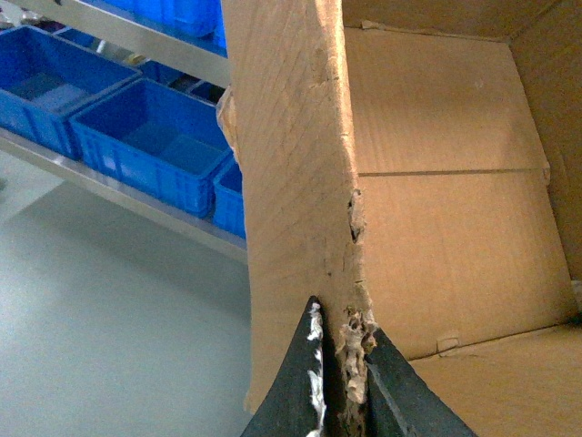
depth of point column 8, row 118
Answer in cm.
about 111.5 cm
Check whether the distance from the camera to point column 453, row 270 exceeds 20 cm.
yep
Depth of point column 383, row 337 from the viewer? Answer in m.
about 0.076 m
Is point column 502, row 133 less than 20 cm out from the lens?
nope
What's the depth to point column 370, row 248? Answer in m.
about 0.286 m
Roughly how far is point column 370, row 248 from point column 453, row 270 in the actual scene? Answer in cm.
about 7.8 cm
